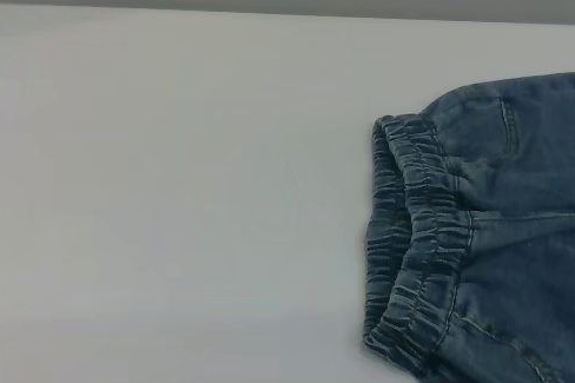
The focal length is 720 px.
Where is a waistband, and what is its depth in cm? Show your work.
Location: (408, 252)
Edges: (367, 242), (468, 249)
Size in the image = √((468 - 367)² + (249 - 242)²) = 101 px
True size ≈ 7.3 cm
Distance = focal length × true size / size in the image = 720 × 7.3 / 101 = 52.0 cm
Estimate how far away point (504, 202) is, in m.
0.551
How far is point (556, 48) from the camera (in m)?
0.686
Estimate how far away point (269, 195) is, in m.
0.551
